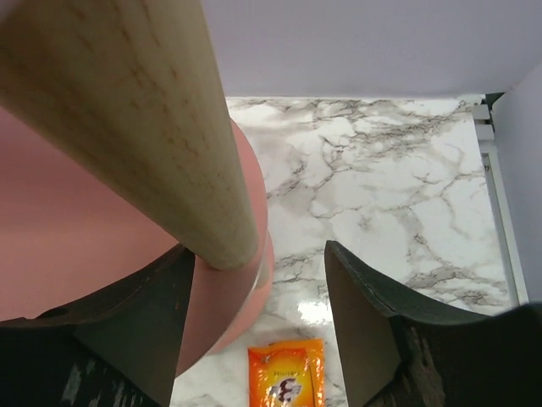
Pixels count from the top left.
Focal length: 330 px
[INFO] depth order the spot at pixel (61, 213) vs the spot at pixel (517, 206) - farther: the spot at pixel (517, 206)
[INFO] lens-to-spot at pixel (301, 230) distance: 14 inches
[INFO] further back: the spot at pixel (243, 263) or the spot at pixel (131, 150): the spot at pixel (243, 263)
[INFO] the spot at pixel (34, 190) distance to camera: 7 inches
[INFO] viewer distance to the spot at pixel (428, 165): 15 inches
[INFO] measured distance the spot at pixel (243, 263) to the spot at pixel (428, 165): 12 inches
